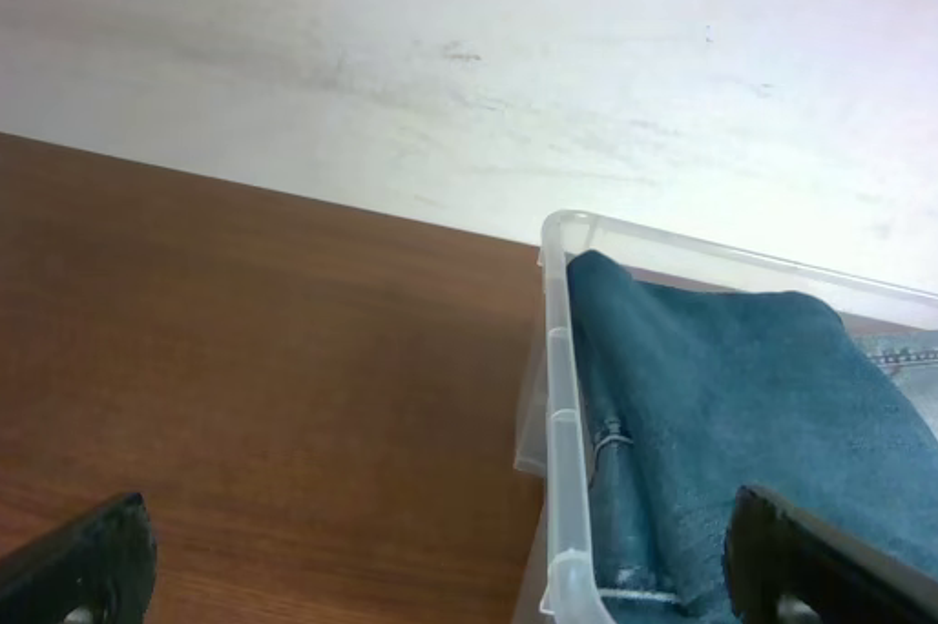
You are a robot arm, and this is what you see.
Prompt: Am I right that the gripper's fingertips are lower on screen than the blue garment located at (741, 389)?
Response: Yes.

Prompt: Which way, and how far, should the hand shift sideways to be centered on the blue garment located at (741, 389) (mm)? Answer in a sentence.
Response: The lateral shift required before the jaws line up with the blue garment located at (741, 389) is 137 mm to the right.

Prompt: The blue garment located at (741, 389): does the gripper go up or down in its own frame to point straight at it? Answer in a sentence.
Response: To aim directly at the blue garment located at (741, 389), the end effector must shift, in its own frame, down.

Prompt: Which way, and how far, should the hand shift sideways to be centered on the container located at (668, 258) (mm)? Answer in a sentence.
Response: The lateral shift required before the jaws line up with the container located at (668, 258) is 136 mm to the right.

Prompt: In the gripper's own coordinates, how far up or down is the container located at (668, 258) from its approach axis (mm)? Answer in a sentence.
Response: The TCP, moving up or down in the gripper's frame to center on the container located at (668, 258), needs to go 57 mm down.

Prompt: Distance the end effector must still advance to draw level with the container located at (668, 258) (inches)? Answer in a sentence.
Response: Moving straight along its axis, the tool tip reaches the level of the container located at (668, 258) after 10.5 in.

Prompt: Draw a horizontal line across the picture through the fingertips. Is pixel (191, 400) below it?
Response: No.

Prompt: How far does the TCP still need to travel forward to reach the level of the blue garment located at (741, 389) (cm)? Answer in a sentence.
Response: Only counting the approach direction, the blue garment located at (741, 389) is forward of the fingertip plane by 15.9 cm.

